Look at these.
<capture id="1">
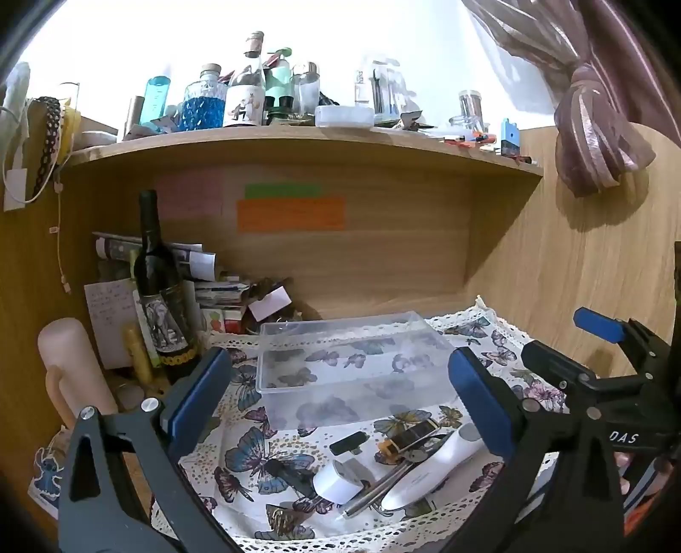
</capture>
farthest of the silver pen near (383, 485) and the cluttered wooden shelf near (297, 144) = cluttered wooden shelf
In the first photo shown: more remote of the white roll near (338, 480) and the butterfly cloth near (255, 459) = butterfly cloth
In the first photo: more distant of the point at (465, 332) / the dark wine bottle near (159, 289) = point at (465, 332)
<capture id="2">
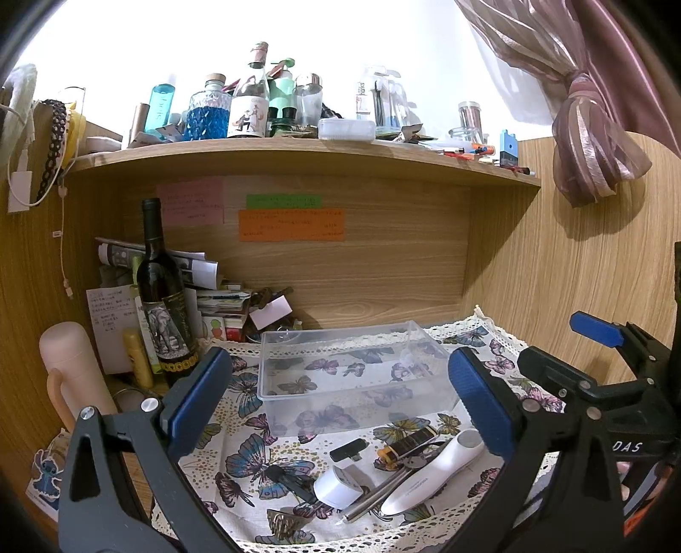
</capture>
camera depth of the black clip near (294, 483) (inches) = 7.6
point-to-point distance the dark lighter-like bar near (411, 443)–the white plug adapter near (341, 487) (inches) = 4.8
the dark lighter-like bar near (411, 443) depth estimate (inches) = 10.0
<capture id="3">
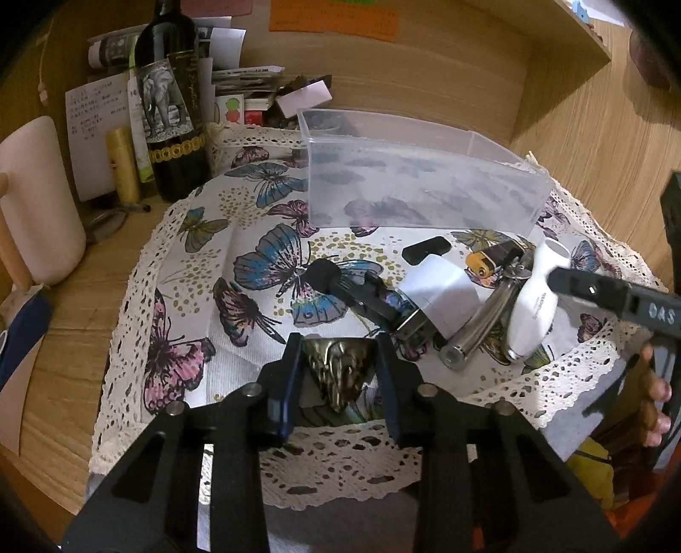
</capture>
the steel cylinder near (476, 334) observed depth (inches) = 5.1
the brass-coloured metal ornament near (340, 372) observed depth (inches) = 3.9
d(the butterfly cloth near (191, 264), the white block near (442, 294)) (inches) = 6.0
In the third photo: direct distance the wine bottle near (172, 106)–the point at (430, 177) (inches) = 9.7
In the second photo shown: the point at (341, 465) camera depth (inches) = 9.2
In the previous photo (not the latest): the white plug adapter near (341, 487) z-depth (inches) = 6.6
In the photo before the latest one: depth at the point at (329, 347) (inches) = 17.6
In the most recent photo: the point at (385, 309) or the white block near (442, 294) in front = white block near (442, 294)
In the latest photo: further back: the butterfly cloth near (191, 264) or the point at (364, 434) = butterfly cloth near (191, 264)
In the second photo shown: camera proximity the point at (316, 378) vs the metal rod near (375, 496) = metal rod near (375, 496)
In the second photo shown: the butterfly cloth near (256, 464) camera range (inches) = 8.8
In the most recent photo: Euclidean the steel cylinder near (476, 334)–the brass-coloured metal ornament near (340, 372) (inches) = 3.2
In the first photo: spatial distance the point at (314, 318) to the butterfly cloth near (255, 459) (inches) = 13.7
